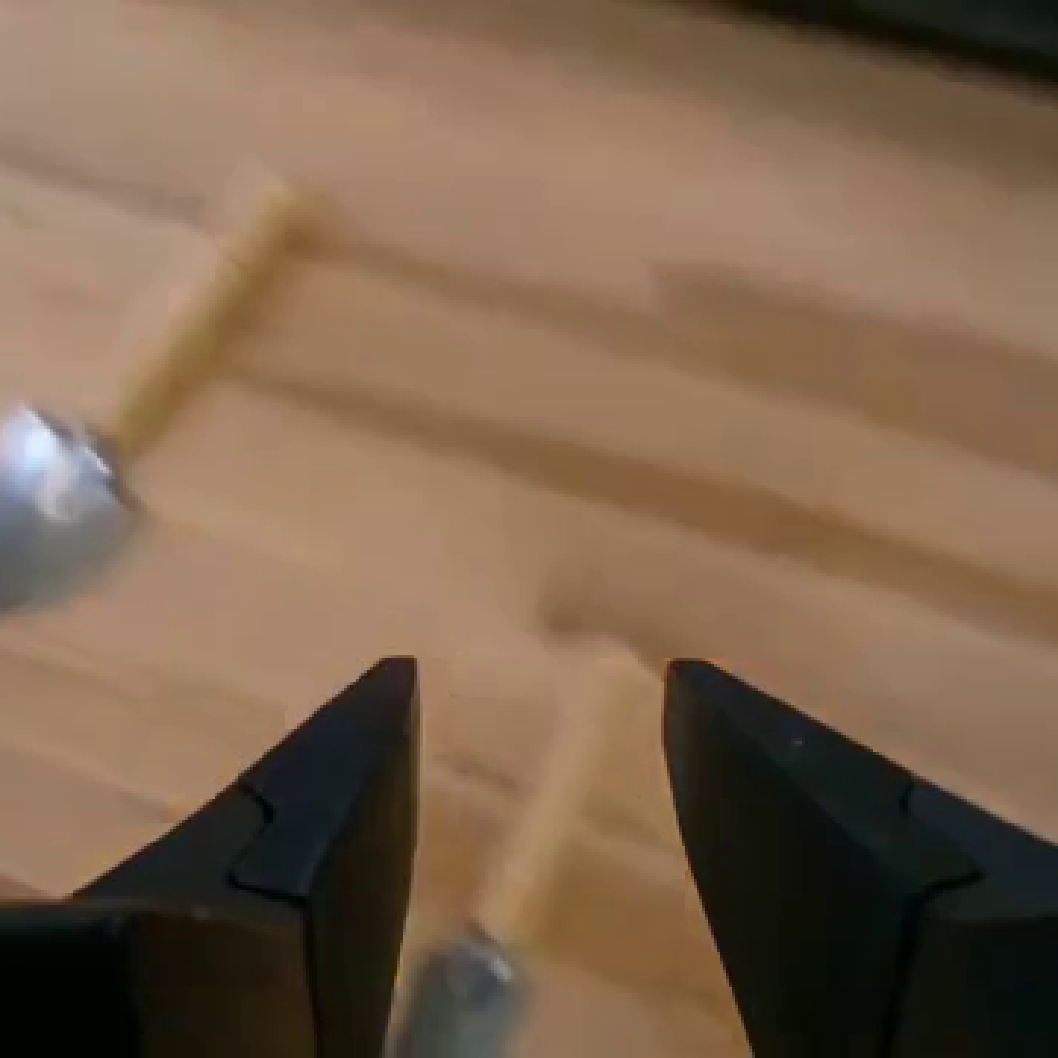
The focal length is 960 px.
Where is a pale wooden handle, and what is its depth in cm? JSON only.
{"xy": [186, 324], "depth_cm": 29.3}
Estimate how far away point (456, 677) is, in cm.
28.6
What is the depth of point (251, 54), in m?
0.285
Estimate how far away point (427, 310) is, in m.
0.281
